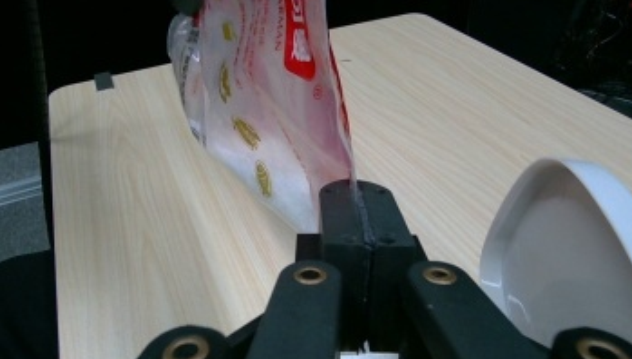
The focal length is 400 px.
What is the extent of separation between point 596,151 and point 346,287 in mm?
438

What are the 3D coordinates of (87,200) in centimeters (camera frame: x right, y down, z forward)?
(-20.9, 1.9, 35.9)

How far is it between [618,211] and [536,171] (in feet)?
0.12

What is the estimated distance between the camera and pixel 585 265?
0.391 feet

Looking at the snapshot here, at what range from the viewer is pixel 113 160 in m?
0.40

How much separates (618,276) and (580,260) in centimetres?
1.8

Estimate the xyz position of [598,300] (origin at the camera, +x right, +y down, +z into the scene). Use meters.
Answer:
(0.081, 0.035, 0.111)

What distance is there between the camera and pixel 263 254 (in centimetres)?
31.1

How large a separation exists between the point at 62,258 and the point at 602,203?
35.0cm

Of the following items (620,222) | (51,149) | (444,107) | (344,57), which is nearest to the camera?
(620,222)

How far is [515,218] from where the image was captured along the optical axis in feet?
0.50

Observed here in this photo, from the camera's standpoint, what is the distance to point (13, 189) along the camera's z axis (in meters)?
1.23

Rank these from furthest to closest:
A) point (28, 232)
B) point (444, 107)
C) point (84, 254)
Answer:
point (28, 232)
point (444, 107)
point (84, 254)

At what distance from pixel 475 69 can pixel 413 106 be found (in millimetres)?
140

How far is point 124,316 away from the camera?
27.2cm

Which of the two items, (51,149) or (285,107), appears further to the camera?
(51,149)

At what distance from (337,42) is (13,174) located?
1243 millimetres

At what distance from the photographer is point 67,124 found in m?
0.45

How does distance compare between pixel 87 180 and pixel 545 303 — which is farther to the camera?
pixel 87 180

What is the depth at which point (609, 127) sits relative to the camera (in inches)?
17.33

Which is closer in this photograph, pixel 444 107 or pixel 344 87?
pixel 444 107

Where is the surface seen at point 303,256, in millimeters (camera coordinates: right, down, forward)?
(-3, 18, 89)

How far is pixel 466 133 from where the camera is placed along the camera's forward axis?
1.413ft
